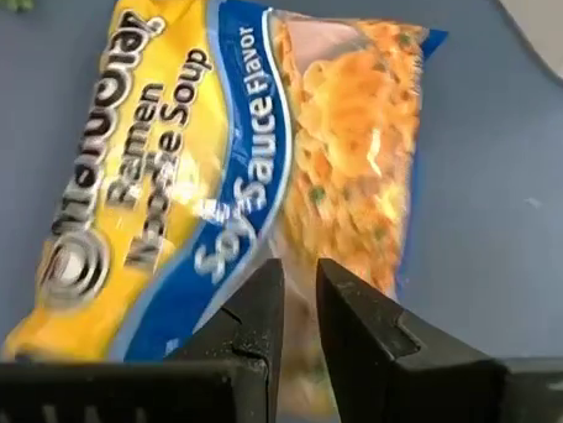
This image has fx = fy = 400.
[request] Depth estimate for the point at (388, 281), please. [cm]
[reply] 11.4 cm.
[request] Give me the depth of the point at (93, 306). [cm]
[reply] 11.0 cm.
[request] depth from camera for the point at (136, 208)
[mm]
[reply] 114 mm.
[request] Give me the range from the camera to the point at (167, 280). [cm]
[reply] 11.2 cm.
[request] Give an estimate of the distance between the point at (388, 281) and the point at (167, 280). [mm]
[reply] 62 mm.
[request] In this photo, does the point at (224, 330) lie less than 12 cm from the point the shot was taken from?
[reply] Yes.
